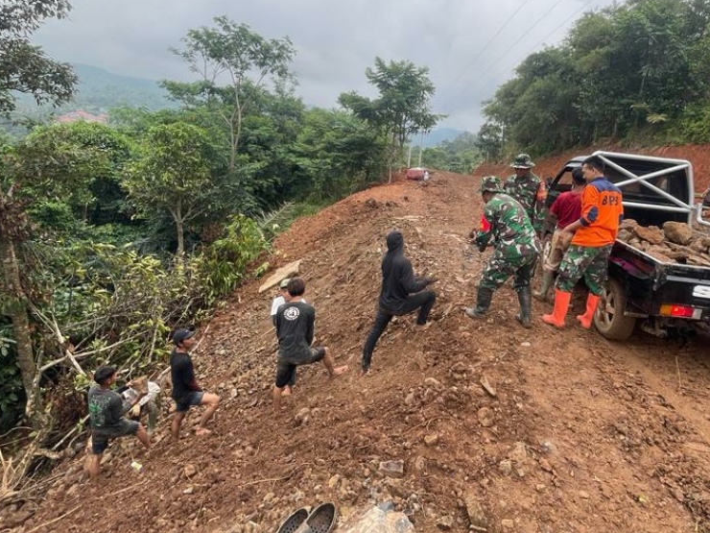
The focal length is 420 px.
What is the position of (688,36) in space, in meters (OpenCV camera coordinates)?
(16.35, -11.26, 18.10)

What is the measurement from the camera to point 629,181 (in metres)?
4.95

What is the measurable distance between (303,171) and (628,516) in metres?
20.4

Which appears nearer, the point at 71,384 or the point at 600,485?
the point at 600,485

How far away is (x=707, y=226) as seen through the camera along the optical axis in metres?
4.93

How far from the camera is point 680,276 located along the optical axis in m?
3.18

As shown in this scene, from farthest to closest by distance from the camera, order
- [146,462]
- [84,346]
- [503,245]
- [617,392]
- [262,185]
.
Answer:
[262,185]
[84,346]
[146,462]
[503,245]
[617,392]

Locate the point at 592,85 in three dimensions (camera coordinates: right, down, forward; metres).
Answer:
(13.04, -9.91, 21.08)

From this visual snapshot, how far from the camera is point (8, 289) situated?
6843 mm

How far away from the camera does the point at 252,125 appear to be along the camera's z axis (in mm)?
23308

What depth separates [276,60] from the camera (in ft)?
66.7

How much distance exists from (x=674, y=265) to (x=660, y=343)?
1313 mm

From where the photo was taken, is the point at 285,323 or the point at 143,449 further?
the point at 143,449

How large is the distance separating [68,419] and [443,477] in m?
6.21

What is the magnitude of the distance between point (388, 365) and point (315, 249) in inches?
281

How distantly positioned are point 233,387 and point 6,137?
7422 mm

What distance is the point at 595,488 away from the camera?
8.31 ft

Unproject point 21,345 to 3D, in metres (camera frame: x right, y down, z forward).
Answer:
(-4.89, 1.12, 7.13)

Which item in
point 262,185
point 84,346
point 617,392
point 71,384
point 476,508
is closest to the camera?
point 476,508

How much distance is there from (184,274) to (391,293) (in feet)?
22.3

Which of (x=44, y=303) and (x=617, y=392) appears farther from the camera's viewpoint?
(x=44, y=303)

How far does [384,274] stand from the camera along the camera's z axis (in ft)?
13.6

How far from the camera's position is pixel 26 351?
23.5ft
